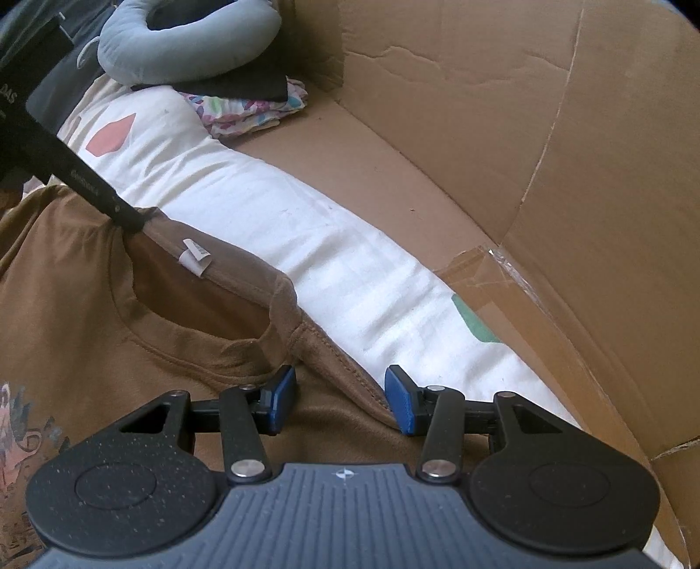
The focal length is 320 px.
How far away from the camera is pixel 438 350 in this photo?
159mm

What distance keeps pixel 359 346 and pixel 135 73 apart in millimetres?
427

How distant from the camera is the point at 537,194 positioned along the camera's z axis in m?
0.17

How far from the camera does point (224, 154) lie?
27.2 cm

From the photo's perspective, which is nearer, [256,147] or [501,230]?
[501,230]

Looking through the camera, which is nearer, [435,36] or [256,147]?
[435,36]

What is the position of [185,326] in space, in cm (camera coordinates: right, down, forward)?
(-8.0, 1.4, 15.0)

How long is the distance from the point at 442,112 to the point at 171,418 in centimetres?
25.9

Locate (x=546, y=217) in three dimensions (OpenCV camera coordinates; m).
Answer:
(0.120, -0.049, 0.165)

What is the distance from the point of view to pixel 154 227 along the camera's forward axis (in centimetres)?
17.3

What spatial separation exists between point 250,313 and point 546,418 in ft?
0.43

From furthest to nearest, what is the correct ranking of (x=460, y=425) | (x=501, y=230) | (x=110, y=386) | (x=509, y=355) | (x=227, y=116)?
(x=227, y=116) > (x=501, y=230) > (x=509, y=355) > (x=110, y=386) > (x=460, y=425)

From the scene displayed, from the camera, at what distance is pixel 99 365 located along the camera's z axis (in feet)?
0.43

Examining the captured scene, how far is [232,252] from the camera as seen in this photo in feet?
0.55

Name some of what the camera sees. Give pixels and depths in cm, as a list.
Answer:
- white patterned bedsheet (350,280): 18.4 cm
- brown cotton T-shirt (78,350): 13.1 cm

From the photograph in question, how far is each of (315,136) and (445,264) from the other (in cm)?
21.1

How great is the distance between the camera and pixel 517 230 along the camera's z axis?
0.19 m

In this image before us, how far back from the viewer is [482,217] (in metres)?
0.22
